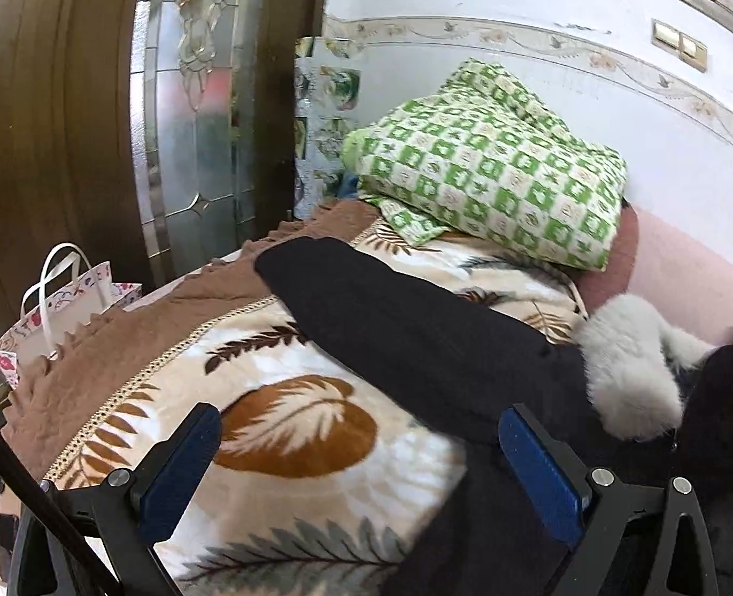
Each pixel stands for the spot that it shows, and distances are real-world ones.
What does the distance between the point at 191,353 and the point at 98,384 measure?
0.12 meters

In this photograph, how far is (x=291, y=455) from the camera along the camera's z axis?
230 millimetres

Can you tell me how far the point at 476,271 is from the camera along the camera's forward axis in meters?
0.53

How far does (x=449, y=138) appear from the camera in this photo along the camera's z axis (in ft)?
1.75

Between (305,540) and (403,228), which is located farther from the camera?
(403,228)

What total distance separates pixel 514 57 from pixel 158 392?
1.01 metres

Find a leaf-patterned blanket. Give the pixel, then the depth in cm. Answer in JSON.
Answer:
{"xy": [299, 423], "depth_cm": 25.1}

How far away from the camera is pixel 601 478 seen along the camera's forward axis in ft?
0.20

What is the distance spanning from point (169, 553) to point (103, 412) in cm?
15.6

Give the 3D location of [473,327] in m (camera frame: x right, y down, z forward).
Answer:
(0.112, 0.030, 0.331)

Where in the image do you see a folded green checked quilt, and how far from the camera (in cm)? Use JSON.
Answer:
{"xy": [498, 167], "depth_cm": 48.1}

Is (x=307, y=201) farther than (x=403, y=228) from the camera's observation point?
Yes

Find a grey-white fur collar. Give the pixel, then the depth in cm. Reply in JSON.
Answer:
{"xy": [625, 365], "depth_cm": 29.8}

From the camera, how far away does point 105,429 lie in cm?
21.4

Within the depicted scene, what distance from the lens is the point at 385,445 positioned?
0.849ft

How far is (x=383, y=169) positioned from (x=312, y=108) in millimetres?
378

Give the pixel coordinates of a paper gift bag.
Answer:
(63, 306)

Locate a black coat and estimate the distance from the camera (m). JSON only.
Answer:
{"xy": [416, 338], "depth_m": 0.321}

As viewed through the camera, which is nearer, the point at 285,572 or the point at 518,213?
the point at 285,572

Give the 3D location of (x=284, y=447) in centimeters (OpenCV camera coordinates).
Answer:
(-6.5, 11.7, 23.5)

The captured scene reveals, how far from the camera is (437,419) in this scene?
0.870 feet

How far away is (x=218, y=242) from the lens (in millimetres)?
894

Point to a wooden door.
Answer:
[43,114]
